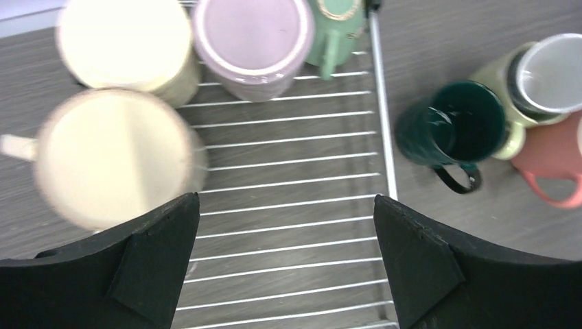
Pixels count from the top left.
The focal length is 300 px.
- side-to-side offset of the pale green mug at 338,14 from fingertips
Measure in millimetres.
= right by 47
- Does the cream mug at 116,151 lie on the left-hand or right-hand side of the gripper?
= left
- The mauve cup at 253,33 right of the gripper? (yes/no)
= no
